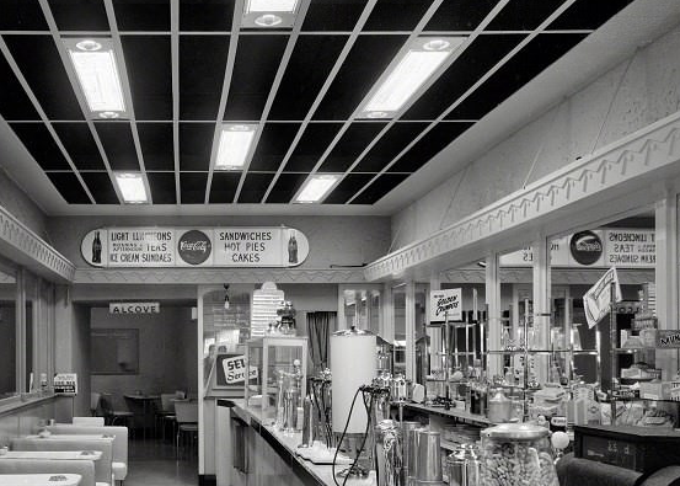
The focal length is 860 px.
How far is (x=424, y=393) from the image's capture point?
849 centimetres

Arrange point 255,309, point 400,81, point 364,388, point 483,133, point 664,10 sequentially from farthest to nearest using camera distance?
point 255,309 → point 483,133 → point 400,81 → point 664,10 → point 364,388

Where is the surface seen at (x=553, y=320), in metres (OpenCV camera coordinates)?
(1.60, 0.59, 6.64)

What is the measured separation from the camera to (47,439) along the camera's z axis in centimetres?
748

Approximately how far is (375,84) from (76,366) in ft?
24.5

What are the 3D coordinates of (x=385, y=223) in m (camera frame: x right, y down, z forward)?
(0.59, -0.26, 11.41)

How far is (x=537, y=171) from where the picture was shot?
665 centimetres

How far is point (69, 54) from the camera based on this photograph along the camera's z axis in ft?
16.1

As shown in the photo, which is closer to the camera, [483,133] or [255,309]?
[483,133]

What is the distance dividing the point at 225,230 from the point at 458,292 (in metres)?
4.02

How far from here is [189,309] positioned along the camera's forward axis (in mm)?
17411

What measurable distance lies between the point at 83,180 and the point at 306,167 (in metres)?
2.32

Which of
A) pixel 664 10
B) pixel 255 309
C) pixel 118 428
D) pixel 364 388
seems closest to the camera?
pixel 364 388

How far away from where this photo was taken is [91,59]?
502cm

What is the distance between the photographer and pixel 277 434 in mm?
6018

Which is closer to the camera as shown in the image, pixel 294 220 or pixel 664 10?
pixel 664 10

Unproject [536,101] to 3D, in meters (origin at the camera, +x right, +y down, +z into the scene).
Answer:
(1.38, -1.00, 6.28)

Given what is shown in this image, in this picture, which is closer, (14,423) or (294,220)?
(14,423)

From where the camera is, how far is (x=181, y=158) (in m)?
7.67

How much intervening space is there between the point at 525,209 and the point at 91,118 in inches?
128

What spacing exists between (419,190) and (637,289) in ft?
14.9

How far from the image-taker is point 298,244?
11.1 m

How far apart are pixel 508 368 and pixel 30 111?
14.2 ft
